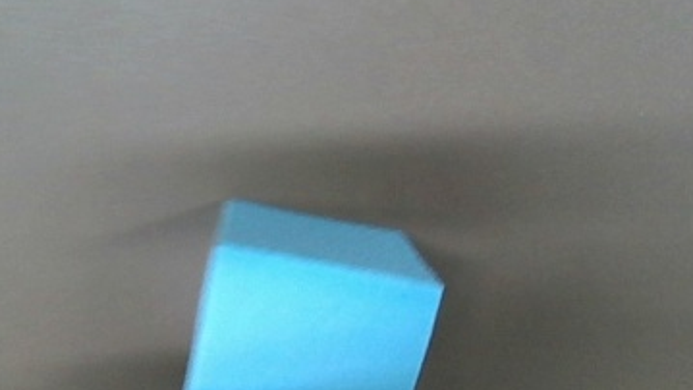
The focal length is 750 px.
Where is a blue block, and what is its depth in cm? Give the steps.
Position in the image: (319, 306)
Opposite edges: (198, 330), (417, 375)
Apparent span = √((417 − 198)² + (375 − 330)²) = 224 px
Physical span ≈ 5.4 cm
Distance from the camera = focal length × physical span / apparent span = 750 × 5.4 / 224 = 18.1 cm
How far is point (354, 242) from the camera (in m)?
0.205
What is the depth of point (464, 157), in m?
0.232
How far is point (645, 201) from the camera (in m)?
0.237
